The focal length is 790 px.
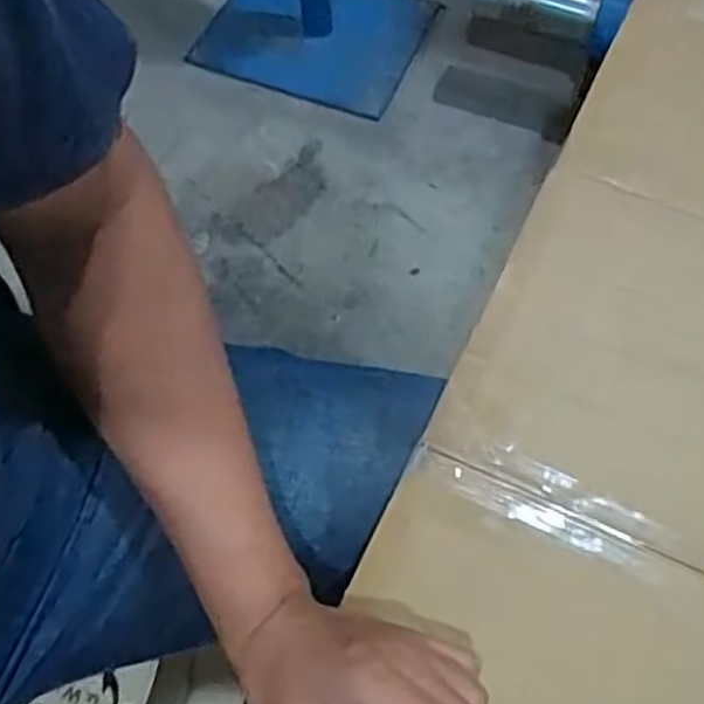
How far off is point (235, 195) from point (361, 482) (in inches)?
44.73

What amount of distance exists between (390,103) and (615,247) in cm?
113.5

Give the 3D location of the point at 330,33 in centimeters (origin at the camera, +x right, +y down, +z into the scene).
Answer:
(-4.1, -71.8, 174.9)

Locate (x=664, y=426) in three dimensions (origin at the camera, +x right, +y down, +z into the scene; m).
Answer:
(0.226, 0.052, 0.551)

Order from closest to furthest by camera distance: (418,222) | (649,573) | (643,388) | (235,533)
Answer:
(235,533) → (649,573) → (643,388) → (418,222)

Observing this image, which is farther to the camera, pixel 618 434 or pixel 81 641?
pixel 618 434

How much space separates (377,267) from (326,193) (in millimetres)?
200

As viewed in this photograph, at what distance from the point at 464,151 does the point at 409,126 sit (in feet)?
0.419

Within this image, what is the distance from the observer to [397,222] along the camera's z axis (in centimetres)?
150.9

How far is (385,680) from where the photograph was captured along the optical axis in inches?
15.65

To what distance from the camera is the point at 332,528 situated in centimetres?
53.5

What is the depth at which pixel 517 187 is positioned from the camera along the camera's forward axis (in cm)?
151.6

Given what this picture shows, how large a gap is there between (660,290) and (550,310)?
93mm

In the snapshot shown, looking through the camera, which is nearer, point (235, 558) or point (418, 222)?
point (235, 558)

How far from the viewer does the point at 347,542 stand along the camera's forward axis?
53.8 cm

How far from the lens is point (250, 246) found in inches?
60.00

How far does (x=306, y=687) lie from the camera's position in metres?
0.413

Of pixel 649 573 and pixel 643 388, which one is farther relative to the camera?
pixel 643 388

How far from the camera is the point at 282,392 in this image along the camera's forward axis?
1.842 ft

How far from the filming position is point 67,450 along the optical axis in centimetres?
47.7

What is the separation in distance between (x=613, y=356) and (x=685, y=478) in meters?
0.100

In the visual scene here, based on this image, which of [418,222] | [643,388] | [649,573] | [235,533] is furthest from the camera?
[418,222]

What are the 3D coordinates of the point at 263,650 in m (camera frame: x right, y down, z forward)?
(-0.043, 0.155, 0.434)
